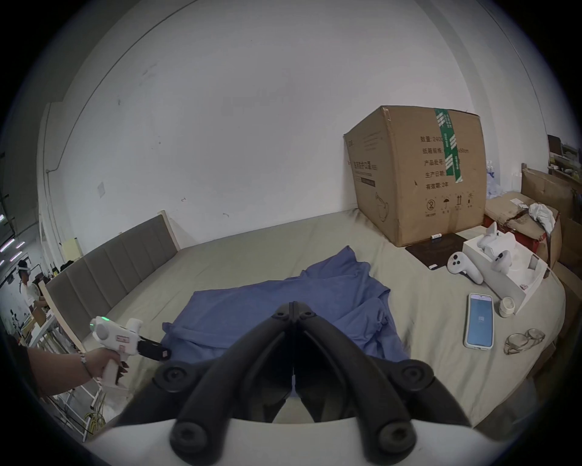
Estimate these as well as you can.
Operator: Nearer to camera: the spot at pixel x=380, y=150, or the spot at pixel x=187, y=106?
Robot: Closer: the spot at pixel x=380, y=150
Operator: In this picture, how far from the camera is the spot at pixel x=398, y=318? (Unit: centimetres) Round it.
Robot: Its depth is about 30 cm.
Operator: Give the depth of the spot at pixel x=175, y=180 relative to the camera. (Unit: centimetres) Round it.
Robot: Around 113 cm.
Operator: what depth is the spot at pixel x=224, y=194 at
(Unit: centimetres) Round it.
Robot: Estimated at 115 cm.
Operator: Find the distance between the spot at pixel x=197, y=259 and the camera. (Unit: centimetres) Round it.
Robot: It's 97 cm away.
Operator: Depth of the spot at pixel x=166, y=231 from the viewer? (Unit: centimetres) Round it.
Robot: 122 cm from the camera.
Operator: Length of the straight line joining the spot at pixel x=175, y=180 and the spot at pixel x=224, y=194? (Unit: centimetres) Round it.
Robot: I'd say 47 cm.
